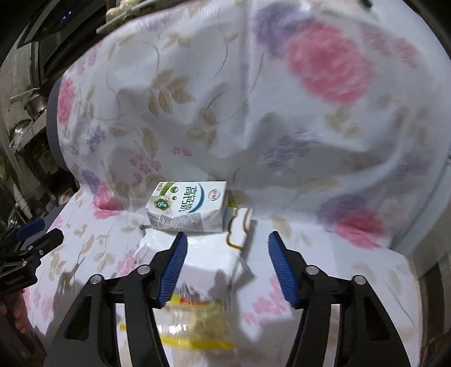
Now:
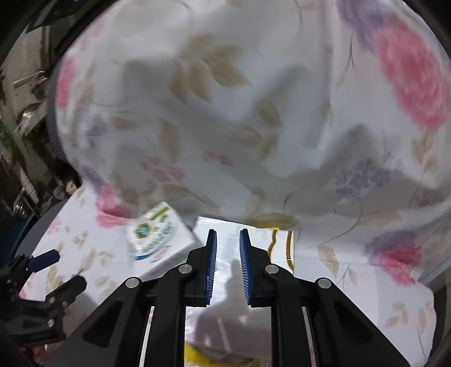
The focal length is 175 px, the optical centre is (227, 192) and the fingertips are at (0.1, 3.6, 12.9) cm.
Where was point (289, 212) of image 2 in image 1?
[239, 188]
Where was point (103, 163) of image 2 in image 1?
[101, 163]
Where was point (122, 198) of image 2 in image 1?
[116, 191]
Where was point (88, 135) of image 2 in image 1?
[89, 143]
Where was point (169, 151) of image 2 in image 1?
[149, 149]
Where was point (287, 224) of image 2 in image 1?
[241, 198]
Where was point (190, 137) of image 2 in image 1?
[162, 138]
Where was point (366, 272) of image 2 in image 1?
[322, 237]
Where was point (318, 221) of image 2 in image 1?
[265, 193]
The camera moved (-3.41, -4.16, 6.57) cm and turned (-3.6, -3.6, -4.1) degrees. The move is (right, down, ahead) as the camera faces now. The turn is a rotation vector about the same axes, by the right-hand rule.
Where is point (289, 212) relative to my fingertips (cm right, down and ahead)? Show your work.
In image 1: (239, 188)
Lens distortion: too large to triangulate
Estimated depth ≈ 18.0 cm
Right of the camera ≈ 6.8 cm
Down from the camera ≈ 2.2 cm
Offset = (right, down, depth) − fingertips = (6.8, 2.2, 18.0) − (0.1, 3.6, 12.9) = (6.7, -1.4, 5.1) cm
Between the fingers? no
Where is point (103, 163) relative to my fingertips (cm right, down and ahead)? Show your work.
In image 1: (101, 163)
Lens distortion: too large to triangulate
Estimated depth ≈ 19.5 cm
Right of the camera ≈ -17.3 cm
Down from the camera ≈ -4.0 cm
Offset = (right, down, depth) − fingertips = (-17.3, -4.0, 19.5) − (0.1, 3.6, 12.9) = (-17.4, -7.6, 6.6) cm
Between the fingers? no
